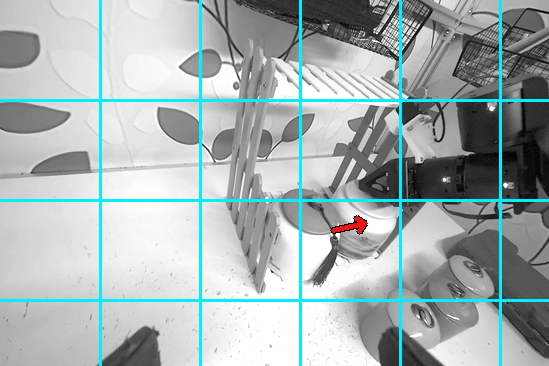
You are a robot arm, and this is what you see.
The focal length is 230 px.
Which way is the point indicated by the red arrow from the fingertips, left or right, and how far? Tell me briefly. Close to 15.9 cm to the right.
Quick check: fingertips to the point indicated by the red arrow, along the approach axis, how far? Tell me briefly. About 28.1 cm, forward only.
